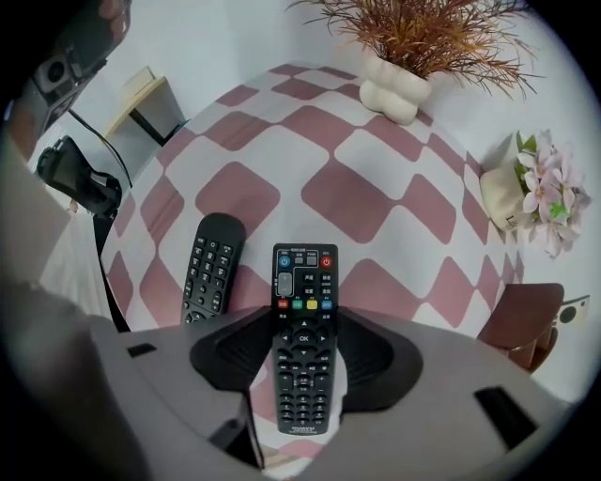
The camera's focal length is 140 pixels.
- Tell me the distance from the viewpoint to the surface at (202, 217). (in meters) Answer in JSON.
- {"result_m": 0.132}
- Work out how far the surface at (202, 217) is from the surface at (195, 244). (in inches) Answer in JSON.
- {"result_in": 1.6}
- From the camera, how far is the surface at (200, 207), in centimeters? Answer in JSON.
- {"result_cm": 13.5}
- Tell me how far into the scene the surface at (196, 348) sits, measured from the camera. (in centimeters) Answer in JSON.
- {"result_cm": 4.3}
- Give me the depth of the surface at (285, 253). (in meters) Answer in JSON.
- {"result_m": 0.115}
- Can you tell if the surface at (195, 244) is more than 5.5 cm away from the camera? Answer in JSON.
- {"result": true}
